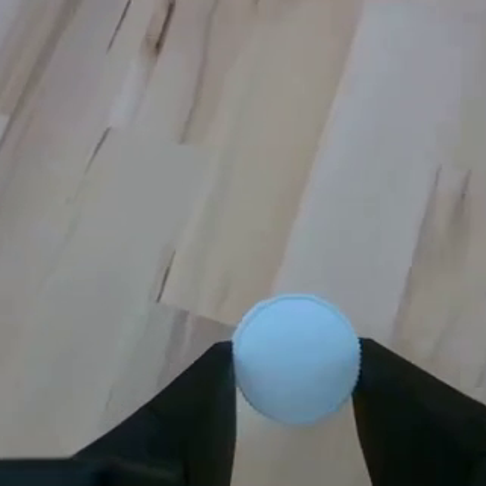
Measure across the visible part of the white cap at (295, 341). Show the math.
True size ≈ 2.6 cm
Edges: (295, 294), (295, 424)
Size in the image = 424 - 294 = 130 px
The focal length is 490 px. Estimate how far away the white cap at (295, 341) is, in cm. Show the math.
Distance from the camera = focal length · true size / size in the image = 490 · 2.6 / 130 = 9.8 cm
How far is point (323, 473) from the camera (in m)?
0.157
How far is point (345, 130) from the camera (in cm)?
18.6
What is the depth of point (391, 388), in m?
0.080
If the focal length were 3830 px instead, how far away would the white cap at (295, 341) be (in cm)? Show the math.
Distance from the camera = focal length · true size / size in the image = 3830 · 2.6 / 130 = 76.6 cm
